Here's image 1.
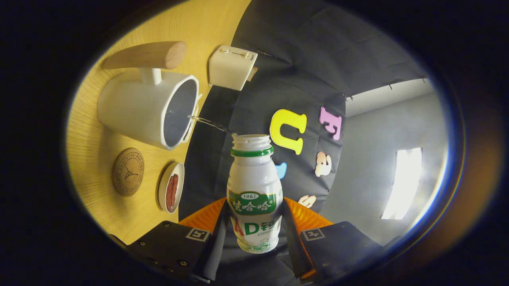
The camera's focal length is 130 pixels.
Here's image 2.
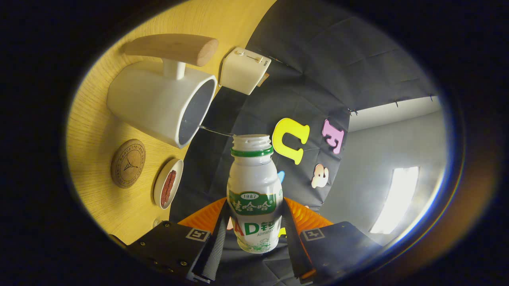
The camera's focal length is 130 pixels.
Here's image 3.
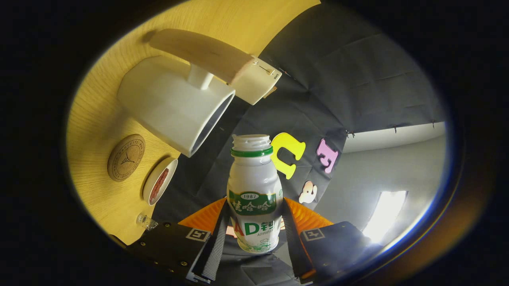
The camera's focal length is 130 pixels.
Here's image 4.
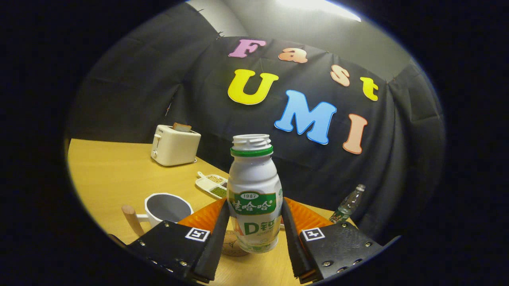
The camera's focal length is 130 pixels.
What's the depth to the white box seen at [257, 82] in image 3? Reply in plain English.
The z-distance from the camera to the white box seen at [257, 82] in image 3 is 437 millimetres.
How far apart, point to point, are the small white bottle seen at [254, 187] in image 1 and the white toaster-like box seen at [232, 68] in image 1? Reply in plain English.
The small white bottle seen at [254, 187] in image 1 and the white toaster-like box seen at [232, 68] in image 1 sit about 481 millimetres from each other.
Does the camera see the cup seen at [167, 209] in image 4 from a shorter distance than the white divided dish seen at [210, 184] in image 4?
yes
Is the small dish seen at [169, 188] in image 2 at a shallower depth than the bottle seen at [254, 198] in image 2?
no
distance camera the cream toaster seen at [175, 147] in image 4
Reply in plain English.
The cream toaster seen at [175, 147] in image 4 lies at roughly 483 millimetres from the camera.
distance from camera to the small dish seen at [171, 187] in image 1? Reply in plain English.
The small dish seen at [171, 187] in image 1 lies at roughly 314 millimetres from the camera.
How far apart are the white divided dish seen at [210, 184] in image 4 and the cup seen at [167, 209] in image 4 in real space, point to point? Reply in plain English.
The vector from the white divided dish seen at [210, 184] in image 4 to the cup seen at [167, 209] in image 4 has a length of 296 millimetres.
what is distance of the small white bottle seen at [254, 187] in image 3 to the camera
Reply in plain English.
From where the picture was taken, the small white bottle seen at [254, 187] in image 3 is about 102 millimetres away.
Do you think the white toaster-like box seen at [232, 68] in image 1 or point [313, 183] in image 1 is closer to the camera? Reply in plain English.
Between point [313, 183] in image 1 and the white toaster-like box seen at [232, 68] in image 1, the nearer to the camera turns out to be the white toaster-like box seen at [232, 68] in image 1.
